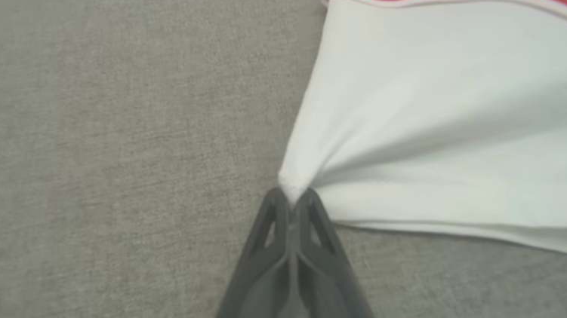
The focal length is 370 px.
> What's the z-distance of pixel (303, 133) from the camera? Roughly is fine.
0.12 meters.
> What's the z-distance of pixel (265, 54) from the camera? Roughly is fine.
0.16 meters.
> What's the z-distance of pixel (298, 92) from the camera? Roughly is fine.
0.14 meters.
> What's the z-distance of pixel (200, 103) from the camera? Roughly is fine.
0.14 meters.
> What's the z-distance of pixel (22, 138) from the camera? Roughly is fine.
0.13 meters.
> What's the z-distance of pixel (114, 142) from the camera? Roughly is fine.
0.13 meters.
